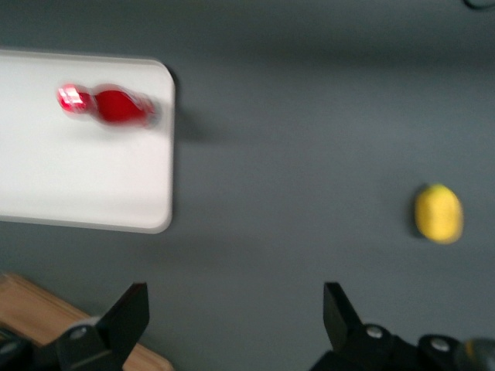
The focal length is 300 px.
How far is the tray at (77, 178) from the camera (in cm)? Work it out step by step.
True size ≈ 27.7 cm
Edge pixels: (79, 226), (91, 56)
Apparent size = √((91 - 79)² + (226 - 56)²) = 170 px
Distance = focal length · true size / apparent size = 300 · 27.7 / 170 = 48.9 cm
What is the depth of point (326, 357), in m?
0.077
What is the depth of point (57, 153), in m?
0.483
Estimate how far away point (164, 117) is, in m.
0.469
